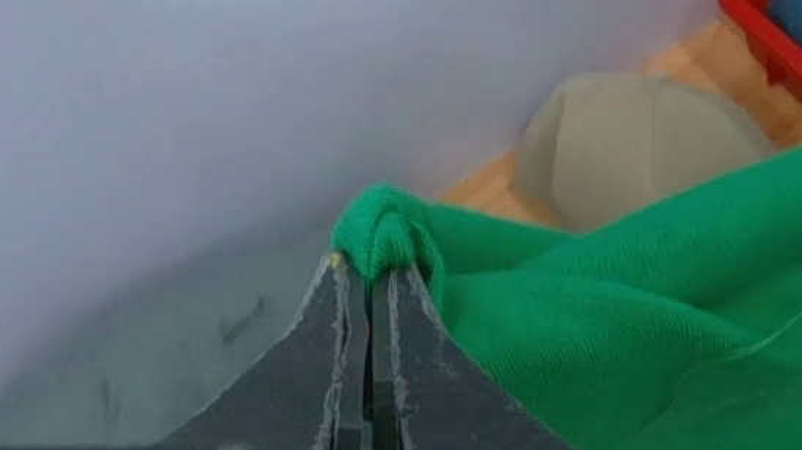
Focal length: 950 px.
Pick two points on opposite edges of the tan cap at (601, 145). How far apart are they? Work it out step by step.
True size ≈ 16.4 cm
Edges: (515, 181), (721, 96)
Size in the image = sqrt((721 - 515)^2 + (181 - 96)^2) = 223 px
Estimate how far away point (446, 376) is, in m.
0.095
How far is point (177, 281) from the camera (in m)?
0.658
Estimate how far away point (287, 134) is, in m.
0.658
